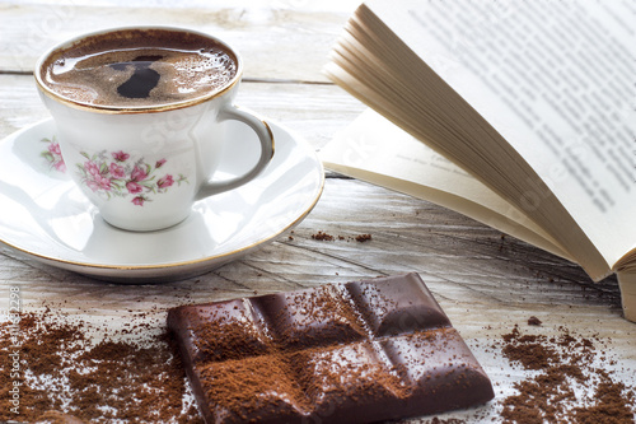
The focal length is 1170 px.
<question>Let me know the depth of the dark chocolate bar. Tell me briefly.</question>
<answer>Maybe 343mm.</answer>
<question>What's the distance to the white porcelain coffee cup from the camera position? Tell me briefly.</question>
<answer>It's 384mm away.</answer>
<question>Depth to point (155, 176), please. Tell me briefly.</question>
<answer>It's roughly 392mm from the lens.</answer>
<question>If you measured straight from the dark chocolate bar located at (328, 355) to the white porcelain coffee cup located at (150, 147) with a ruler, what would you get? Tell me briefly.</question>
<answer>Roughly 96mm in a straight line.</answer>
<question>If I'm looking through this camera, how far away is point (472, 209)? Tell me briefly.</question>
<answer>Looks like 409mm.</answer>
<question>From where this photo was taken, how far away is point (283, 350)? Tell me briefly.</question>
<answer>347mm, roughly.</answer>
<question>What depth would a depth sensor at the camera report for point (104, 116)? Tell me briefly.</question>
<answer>It's roughly 372mm from the lens.</answer>
